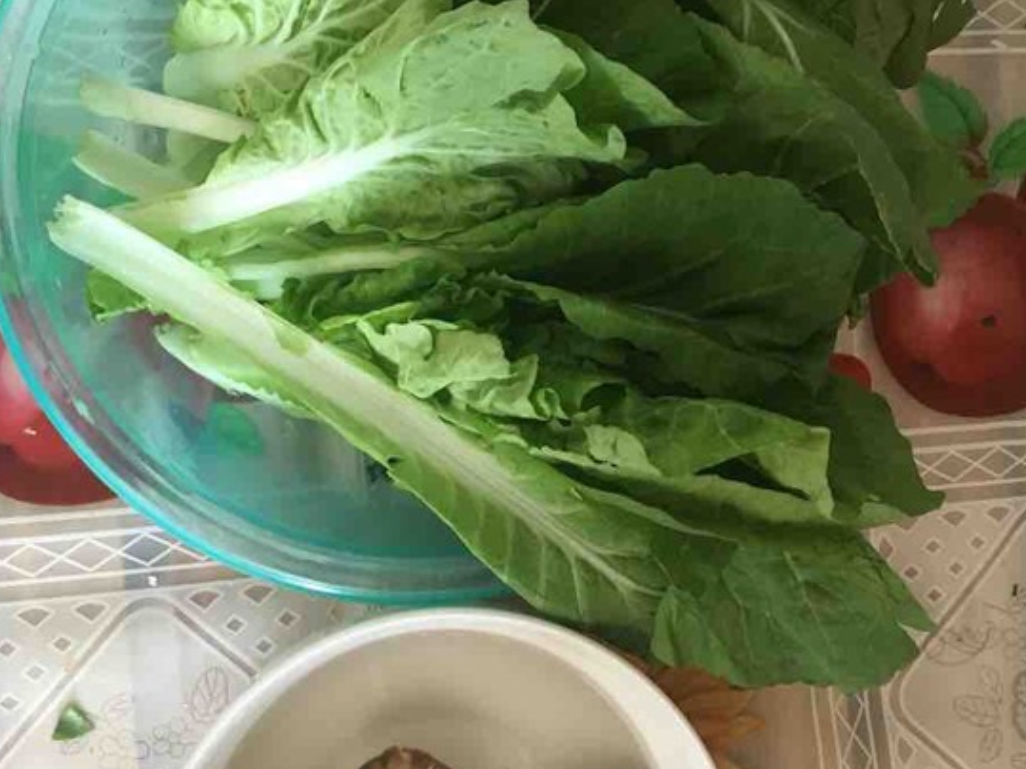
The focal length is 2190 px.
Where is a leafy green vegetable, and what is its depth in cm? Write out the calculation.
Position in the image: (532, 490)
Opposite edges: (52, 231), (889, 665)
Size in the image = sqrt((889 - 52)^2 + (665 - 231)^2) = 943 px
Real size: about 25.7 cm
Depth = focal length * real size / size in the image = 2190 * 25.7 / 943 = 59.7 cm
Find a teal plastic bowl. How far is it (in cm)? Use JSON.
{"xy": [42, 122], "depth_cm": 62.5}
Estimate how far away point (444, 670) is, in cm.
67.6
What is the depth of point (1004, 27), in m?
0.739
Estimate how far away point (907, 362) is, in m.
0.722
